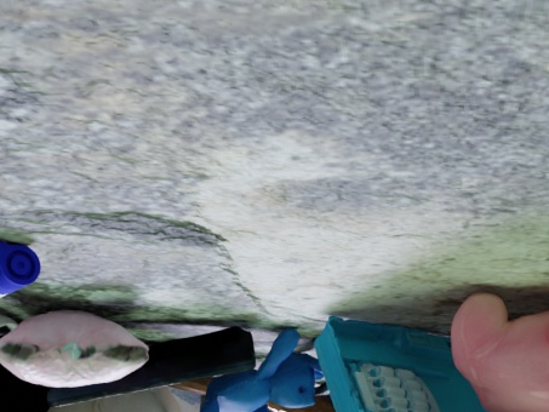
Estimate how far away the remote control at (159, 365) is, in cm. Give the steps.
Opposite edges: (49, 390), (254, 349)
Actual size across the view ≈ 15.2 cm
Size in pixels = √((254 − 49)² + (390 − 349)²) = 209 px
Focal length ≈ 1110 px
Depth = focal length × actual size / size in pixels = 1110 × 15.2 / 209 = 80.7 cm
